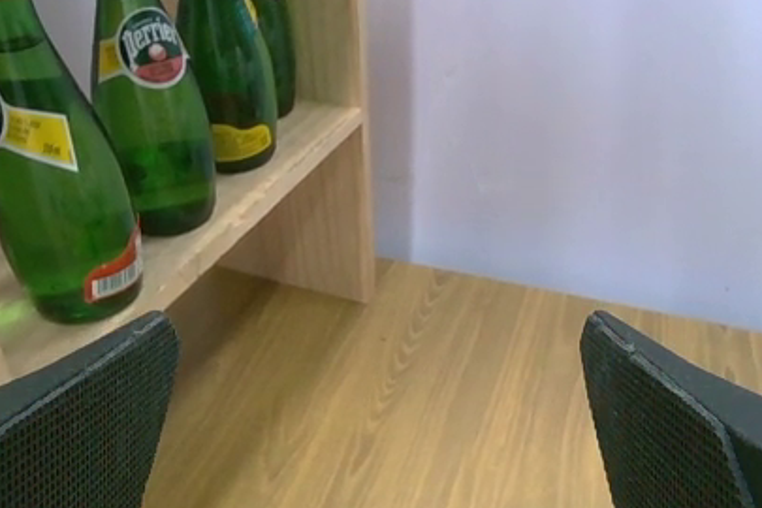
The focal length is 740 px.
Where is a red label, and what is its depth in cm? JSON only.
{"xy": [113, 275], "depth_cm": 38.7}
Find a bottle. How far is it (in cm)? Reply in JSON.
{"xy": [59, 207], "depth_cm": 35.4}
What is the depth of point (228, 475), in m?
0.57
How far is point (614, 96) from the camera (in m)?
0.70
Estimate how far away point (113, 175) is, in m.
0.38
